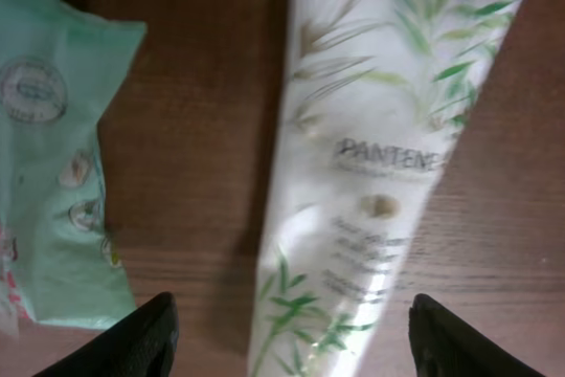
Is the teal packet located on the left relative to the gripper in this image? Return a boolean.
true
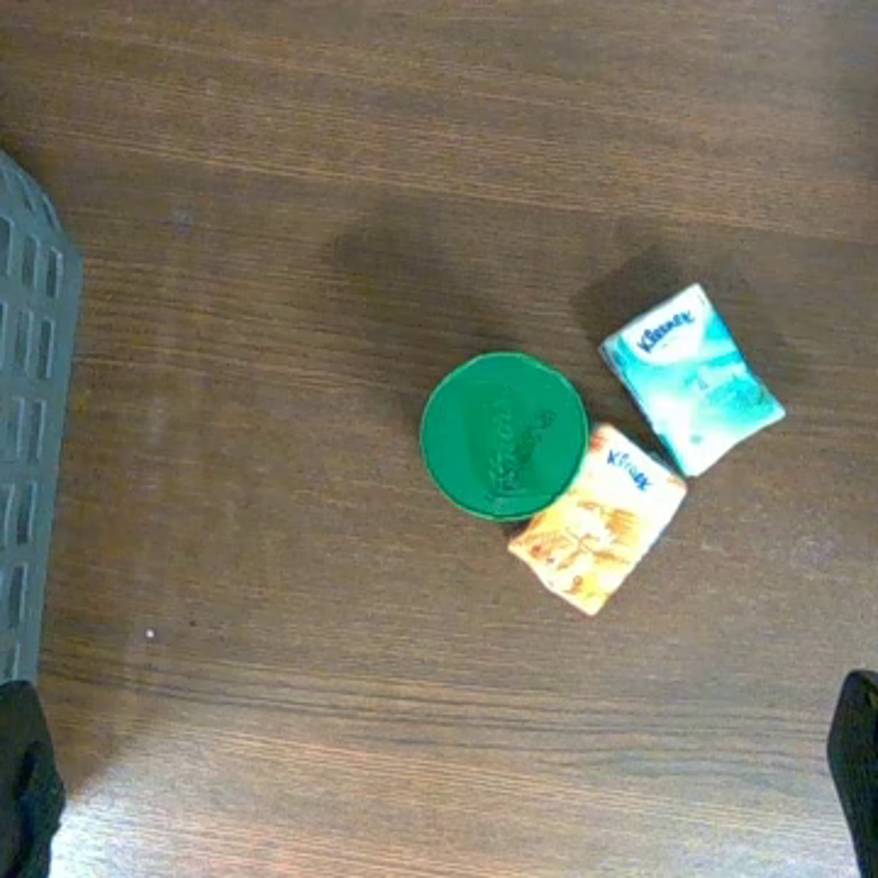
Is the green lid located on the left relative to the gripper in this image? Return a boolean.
false
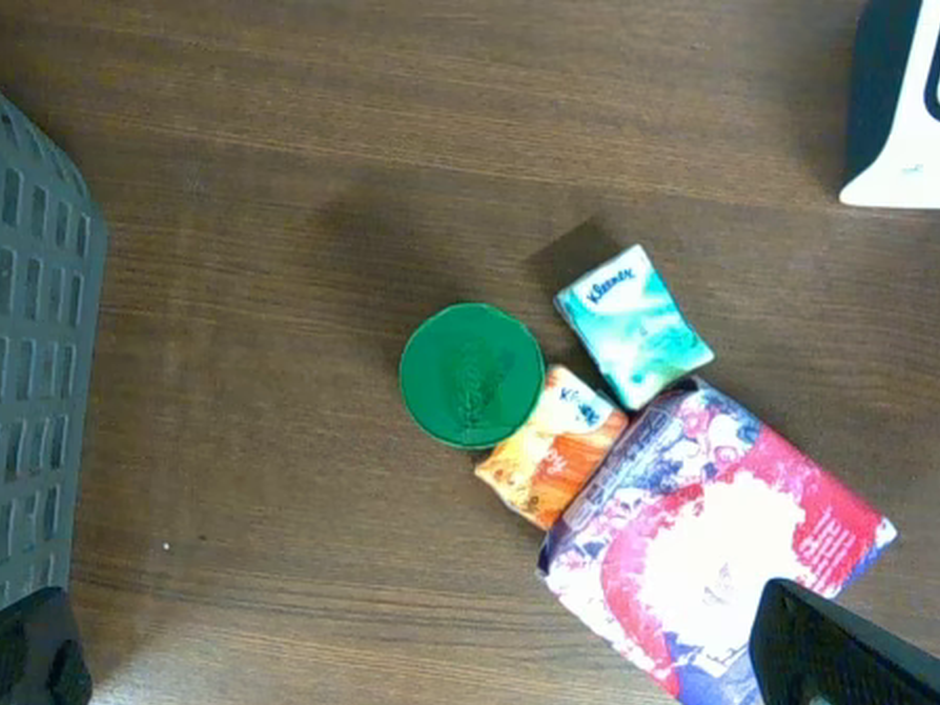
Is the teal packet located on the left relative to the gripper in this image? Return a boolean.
false
